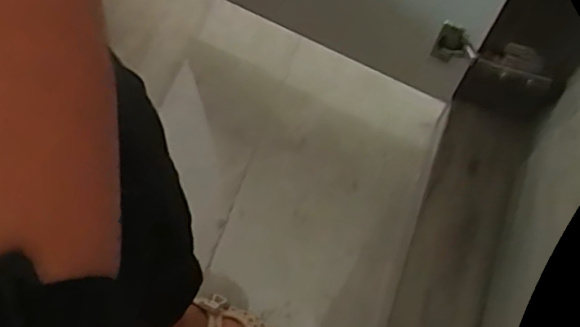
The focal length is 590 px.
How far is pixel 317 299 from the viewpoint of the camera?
735mm

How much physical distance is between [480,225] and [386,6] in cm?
24.3

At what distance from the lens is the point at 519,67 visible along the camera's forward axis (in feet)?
1.839

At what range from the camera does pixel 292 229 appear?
0.737 metres

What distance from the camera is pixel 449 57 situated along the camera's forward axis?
1.959 ft

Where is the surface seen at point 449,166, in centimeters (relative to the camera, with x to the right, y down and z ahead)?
(17.9, 0.3, 65.8)

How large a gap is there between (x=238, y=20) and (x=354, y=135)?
0.214 metres

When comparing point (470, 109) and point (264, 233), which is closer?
point (470, 109)

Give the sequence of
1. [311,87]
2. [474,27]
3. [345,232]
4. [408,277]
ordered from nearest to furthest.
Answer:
1. [474,27]
2. [408,277]
3. [345,232]
4. [311,87]

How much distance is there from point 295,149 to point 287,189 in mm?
81

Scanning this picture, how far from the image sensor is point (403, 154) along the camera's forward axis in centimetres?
75.1

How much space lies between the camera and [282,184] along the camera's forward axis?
745 mm

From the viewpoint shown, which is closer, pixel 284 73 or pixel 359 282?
pixel 359 282

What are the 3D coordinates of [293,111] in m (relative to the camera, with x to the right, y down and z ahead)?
(0.005, -0.069, 0.781)

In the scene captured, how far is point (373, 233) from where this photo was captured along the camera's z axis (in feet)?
2.343

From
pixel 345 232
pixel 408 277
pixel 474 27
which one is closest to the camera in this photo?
pixel 474 27

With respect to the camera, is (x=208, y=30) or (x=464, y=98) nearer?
(x=464, y=98)

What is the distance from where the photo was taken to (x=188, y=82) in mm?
851

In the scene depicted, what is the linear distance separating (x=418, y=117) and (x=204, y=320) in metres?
0.373

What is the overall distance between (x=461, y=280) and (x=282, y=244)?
0.767 feet

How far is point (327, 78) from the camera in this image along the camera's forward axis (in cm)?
79.6

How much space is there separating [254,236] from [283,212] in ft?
0.158

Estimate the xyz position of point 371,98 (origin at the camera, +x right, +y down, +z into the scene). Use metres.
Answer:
(0.108, -0.087, 0.783)
